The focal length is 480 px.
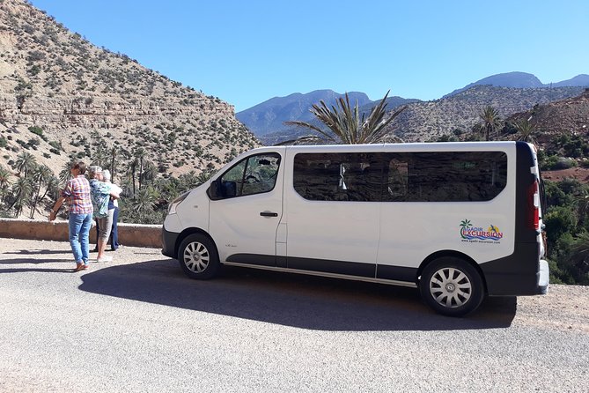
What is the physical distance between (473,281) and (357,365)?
6.62 feet

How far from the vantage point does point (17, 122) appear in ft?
202

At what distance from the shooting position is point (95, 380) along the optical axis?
12.9 feet

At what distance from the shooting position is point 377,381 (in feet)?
12.9

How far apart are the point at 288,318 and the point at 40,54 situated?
76048mm

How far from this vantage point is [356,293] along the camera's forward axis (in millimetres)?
6613

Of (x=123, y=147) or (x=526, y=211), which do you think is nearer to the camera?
(x=526, y=211)

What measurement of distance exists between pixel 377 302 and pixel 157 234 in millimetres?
5544

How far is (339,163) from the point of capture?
6.22 metres

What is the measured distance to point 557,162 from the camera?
53.2 metres

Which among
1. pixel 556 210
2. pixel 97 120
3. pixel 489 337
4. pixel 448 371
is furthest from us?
pixel 97 120

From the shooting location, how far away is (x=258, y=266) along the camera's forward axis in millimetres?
6777

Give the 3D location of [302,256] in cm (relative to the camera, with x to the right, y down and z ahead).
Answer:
(11, 80, 641)

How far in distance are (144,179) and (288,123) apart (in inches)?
2139

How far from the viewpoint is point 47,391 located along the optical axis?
3.75m

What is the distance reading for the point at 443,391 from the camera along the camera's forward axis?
376cm

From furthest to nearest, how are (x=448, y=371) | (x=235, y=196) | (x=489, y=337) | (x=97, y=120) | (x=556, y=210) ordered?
(x=97, y=120), (x=556, y=210), (x=235, y=196), (x=489, y=337), (x=448, y=371)

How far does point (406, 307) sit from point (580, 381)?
2.24 metres

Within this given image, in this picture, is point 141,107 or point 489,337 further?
point 141,107

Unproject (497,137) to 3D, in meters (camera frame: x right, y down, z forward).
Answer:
(22.95, -6.70, 54.59)

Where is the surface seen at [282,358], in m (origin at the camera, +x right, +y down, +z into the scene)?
(-0.11, 1.48, 4.42)

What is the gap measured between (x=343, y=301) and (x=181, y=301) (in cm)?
208
